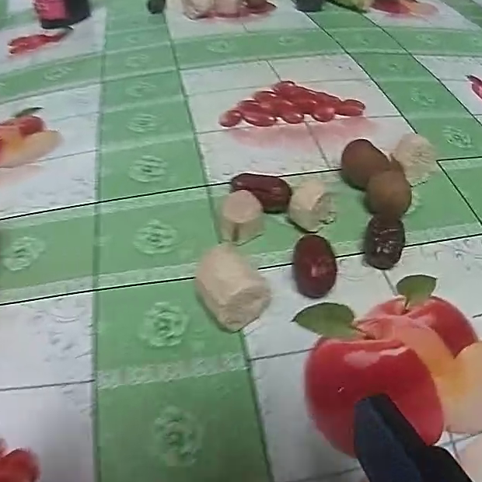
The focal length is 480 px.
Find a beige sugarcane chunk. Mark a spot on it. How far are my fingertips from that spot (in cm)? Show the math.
Where the fingertips would meet: at (174, 387), depth ~ 13.1 cm
Beige sugarcane chunk: at (233, 289), depth ~ 17.4 cm
Ahead = object depth - fingertip depth = 17.4 - 13.1 = 4.3 cm
Right of the fingertips ~ 2.1 cm
Down from the fingertips ~ -2.5 cm
Distance = sqrt(ahead**2 + right**2 + down**2) = sqrt(4.3**2 + 2.1**2 + (-2.5)**2) = 5.4 cm
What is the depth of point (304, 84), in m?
0.31
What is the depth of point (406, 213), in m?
0.22
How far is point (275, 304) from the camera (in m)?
0.19
